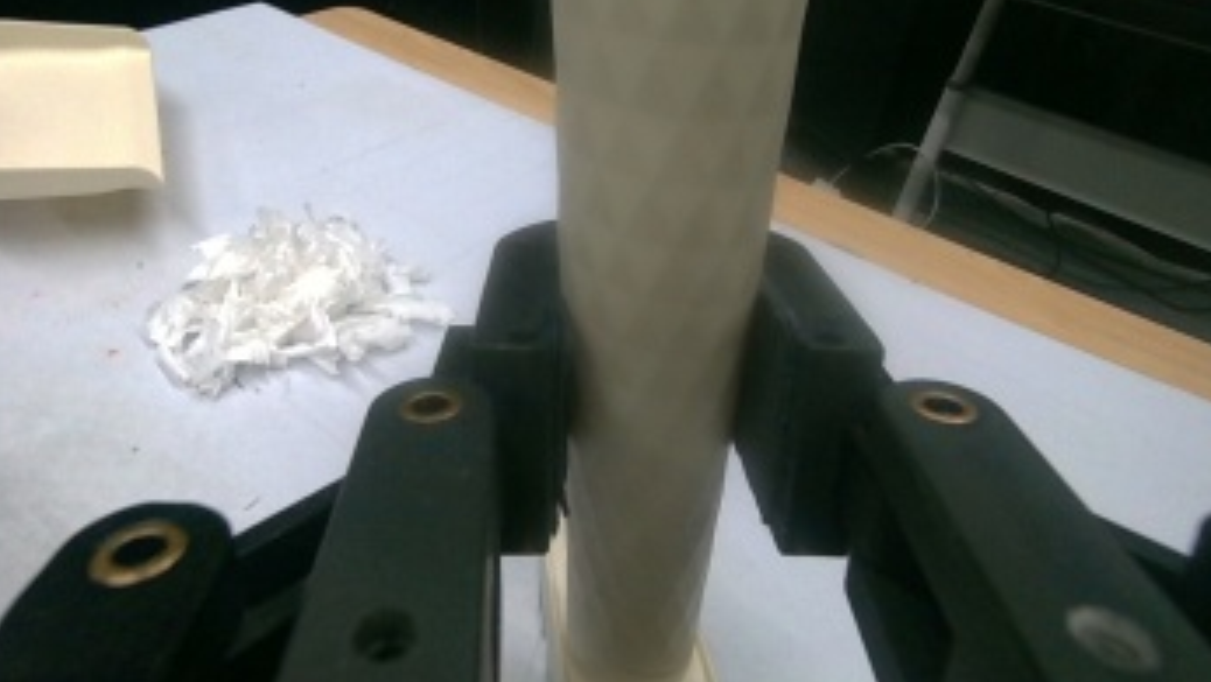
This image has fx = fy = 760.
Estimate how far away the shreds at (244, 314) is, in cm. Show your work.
Physical size ≈ 11.5 cm
Edges: (156, 351), (389, 255)
Apparent size = sqrt((389 - 156)^2 + (351 - 255)^2) = 252 px
Distance from the camera = focal length * physical size / apparent size = 760 * 11.5 / 252 = 34.7 cm
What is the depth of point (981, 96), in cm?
152.2
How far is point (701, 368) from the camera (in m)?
0.086
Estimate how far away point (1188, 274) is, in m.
1.662
